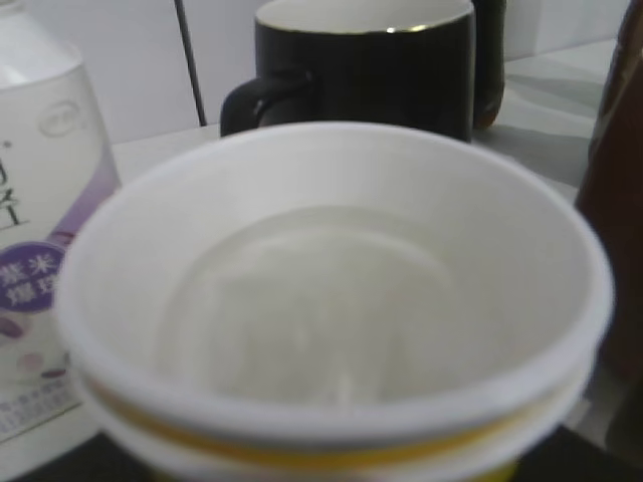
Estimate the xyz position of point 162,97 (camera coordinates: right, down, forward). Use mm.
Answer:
(-99, -79, 308)

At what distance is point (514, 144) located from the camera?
277mm

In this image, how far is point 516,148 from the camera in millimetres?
272

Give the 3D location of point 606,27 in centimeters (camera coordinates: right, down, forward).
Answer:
(25.2, -17.4, 44.1)

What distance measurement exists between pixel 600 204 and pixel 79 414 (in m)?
0.154

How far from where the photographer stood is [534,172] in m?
0.249

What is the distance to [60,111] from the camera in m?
0.110

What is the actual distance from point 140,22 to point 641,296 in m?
0.277

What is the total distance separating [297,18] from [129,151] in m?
0.152

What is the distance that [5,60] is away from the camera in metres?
0.102

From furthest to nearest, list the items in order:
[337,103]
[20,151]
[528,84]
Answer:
1. [528,84]
2. [337,103]
3. [20,151]

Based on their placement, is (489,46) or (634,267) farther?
(489,46)

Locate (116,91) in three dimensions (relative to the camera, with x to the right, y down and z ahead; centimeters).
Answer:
(-12.2, -7.9, 29.5)

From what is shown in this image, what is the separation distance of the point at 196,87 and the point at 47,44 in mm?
210

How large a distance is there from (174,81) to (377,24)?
0.152 meters

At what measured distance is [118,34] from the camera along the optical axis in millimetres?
282

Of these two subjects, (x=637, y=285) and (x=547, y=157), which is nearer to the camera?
(x=637, y=285)

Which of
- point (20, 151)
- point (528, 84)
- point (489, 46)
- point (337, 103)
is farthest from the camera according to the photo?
point (528, 84)

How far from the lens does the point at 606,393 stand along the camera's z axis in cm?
13.8

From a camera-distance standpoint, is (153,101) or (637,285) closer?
(637,285)

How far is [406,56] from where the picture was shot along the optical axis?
15.7 cm

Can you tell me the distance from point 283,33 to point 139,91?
0.171 m

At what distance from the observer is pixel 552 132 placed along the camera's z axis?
0.942 ft
